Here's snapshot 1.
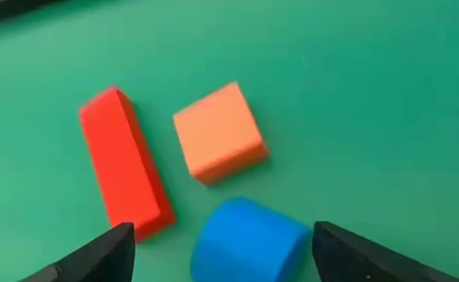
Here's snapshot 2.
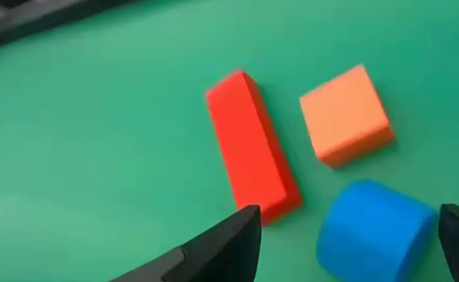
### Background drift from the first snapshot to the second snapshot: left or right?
right

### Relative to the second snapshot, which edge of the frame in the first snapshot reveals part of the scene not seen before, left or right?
right

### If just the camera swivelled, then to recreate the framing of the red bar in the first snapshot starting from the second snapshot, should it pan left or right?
right

